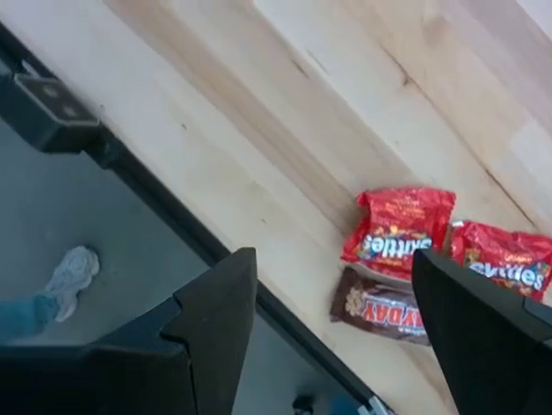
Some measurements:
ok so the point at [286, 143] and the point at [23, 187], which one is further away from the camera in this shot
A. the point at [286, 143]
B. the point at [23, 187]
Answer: B. the point at [23, 187]
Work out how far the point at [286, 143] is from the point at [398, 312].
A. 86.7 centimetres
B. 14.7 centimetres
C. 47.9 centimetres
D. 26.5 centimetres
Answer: B. 14.7 centimetres
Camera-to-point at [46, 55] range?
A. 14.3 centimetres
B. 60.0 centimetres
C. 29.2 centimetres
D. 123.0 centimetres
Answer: C. 29.2 centimetres
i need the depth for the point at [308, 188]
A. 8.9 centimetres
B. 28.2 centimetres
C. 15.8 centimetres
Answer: B. 28.2 centimetres
